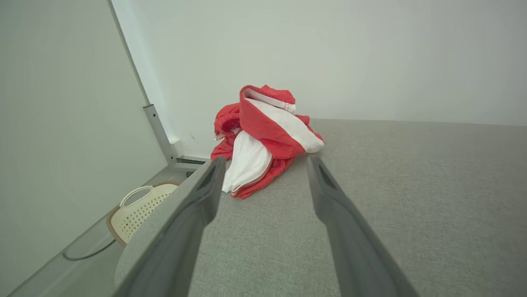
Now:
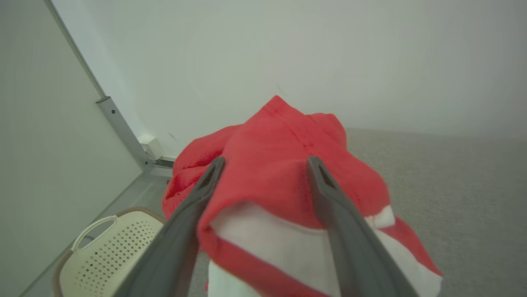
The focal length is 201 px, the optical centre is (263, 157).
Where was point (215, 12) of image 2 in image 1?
[231, 48]
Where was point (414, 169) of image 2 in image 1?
[342, 128]
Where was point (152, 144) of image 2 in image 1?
[176, 144]
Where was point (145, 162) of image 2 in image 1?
[171, 157]
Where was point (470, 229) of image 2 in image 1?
[358, 144]
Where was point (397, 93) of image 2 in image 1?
[349, 97]
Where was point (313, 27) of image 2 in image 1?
[293, 57]
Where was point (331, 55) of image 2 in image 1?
[305, 74]
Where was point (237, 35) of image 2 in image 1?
[246, 63]
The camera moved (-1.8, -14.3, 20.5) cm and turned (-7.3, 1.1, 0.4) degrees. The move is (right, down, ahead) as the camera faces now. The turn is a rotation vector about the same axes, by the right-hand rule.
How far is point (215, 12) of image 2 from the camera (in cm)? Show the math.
Match in image 1: (231, 48)
Lens distortion: small
With the camera's turn undone = (231, 48) rotated by (7.3, -1.1, -0.4) degrees = (223, 12)
Shift in x = 223 − 215 = 8 px, too small to triangulate
Depth ≈ 46.0 cm
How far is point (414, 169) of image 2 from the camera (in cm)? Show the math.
Match in image 1: (342, 128)
Lens distortion: small
With the camera's turn undone = (342, 128) rotated by (7.3, -1.1, -0.4) degrees = (339, 101)
Shift in x = 339 − 414 = -75 px
Pixels from centre = 339 − 263 = 76 px
Depth = (focal length × move right − pixels from centre × move ahead) ÷ shift = (201 × (-1.8) − 76 × 20.5) ÷ (-75) = (-361.8 − 1558) ÷ (-75) = -1919.8 ÷ (-75) = 25.6 cm
